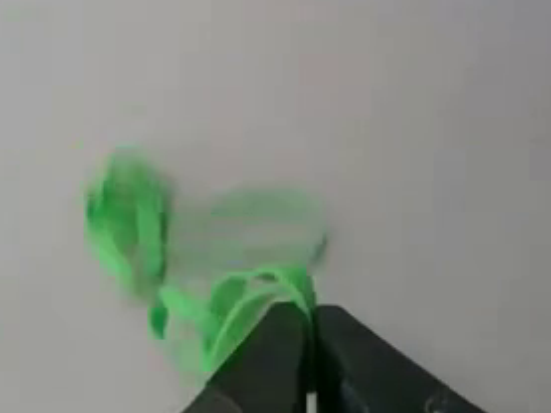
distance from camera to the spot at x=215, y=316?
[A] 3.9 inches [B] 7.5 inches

B

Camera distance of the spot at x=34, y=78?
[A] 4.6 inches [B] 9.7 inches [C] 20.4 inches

B

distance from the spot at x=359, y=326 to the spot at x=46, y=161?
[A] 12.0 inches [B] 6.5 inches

B

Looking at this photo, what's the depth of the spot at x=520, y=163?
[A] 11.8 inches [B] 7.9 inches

B

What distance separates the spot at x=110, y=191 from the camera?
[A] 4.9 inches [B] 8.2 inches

B

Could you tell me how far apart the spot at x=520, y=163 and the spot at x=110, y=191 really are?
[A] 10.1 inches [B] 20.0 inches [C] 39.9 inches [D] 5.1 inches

D

